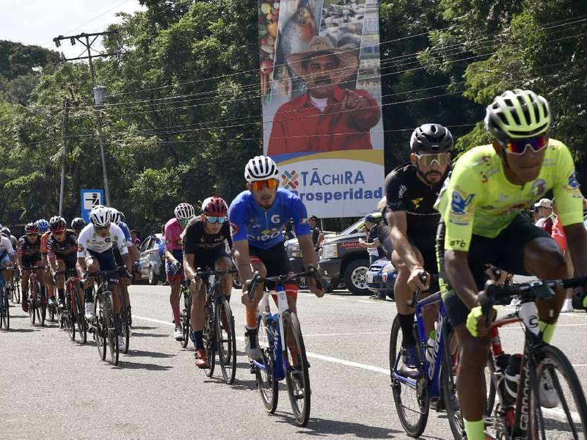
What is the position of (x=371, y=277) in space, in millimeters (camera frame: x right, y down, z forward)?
(1529, 1127, 20696)

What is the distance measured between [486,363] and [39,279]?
591 inches

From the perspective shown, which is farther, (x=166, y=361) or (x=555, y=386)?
(x=166, y=361)

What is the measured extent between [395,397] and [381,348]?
518 cm

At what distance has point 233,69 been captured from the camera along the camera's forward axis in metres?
49.9

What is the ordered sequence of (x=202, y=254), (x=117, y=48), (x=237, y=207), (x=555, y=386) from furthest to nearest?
(x=117, y=48) > (x=202, y=254) > (x=237, y=207) > (x=555, y=386)

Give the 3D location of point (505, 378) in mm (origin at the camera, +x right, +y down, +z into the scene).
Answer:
(1002, 746, 4990)

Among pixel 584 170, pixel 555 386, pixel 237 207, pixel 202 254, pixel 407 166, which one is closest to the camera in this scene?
pixel 555 386

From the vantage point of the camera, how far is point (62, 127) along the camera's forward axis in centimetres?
5849

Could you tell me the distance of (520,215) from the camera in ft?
17.8

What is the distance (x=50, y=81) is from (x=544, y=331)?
219 feet

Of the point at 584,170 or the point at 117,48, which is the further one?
the point at 117,48

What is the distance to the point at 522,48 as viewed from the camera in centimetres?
3033

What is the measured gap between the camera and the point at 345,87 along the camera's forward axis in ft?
126

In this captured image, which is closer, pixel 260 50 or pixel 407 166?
pixel 407 166

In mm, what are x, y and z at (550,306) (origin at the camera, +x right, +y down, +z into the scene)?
(1166, 391, 4800)

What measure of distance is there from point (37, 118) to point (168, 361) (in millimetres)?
52459

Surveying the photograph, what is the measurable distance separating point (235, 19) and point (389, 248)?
143 feet

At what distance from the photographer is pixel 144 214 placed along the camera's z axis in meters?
55.1

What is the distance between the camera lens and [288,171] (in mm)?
38281

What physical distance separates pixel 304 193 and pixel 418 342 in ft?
103

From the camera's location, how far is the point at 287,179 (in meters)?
38.0

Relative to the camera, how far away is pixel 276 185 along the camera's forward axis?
332 inches
